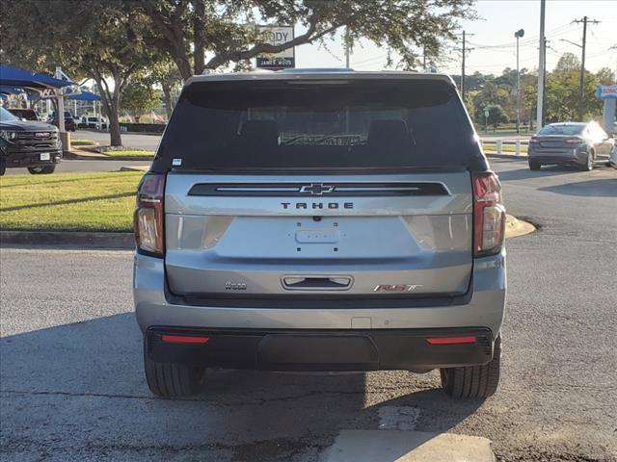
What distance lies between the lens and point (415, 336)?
3.26 meters

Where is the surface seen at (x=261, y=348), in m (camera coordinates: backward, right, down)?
(-3.29, -0.23, 0.59)

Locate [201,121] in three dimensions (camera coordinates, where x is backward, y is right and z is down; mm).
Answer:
(-3666, -596, -612)

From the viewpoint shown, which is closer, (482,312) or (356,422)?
(482,312)

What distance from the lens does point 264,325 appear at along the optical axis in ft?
10.8

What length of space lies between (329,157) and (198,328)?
1105 mm

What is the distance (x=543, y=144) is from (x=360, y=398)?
19.0 meters

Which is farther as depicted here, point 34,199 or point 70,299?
point 34,199

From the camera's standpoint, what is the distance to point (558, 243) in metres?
9.52

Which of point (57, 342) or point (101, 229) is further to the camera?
point (101, 229)

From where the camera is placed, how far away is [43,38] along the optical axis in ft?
44.7

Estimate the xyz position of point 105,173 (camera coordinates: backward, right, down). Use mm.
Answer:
(-18953, -5868, -1659)

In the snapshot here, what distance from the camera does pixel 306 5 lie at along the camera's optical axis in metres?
14.3

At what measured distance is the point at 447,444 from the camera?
358 cm

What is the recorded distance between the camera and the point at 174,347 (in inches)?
134

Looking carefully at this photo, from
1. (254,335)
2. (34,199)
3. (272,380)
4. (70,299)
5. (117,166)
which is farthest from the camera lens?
(117,166)

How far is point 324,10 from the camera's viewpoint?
546 inches

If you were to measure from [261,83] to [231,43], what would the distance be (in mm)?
13590

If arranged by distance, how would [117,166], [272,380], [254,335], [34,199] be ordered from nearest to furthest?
[254,335], [272,380], [34,199], [117,166]

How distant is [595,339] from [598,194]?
10.9 metres

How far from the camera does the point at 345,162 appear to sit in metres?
3.35

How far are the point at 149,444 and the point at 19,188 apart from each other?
1256 centimetres

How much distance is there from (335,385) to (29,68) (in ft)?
48.1
